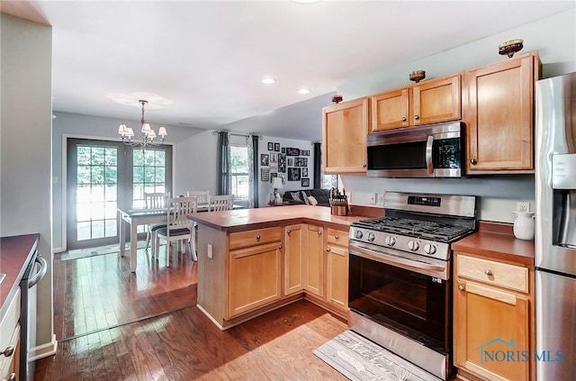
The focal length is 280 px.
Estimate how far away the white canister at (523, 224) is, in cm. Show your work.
Edges: (523, 211), (523, 240)
Real span ≈ 18.6 cm
Span in pixels = 240 - 211 = 29 px
Distance = focal length * real span / span in pixels = 280 * 18.6 / 29 = 179.6 cm
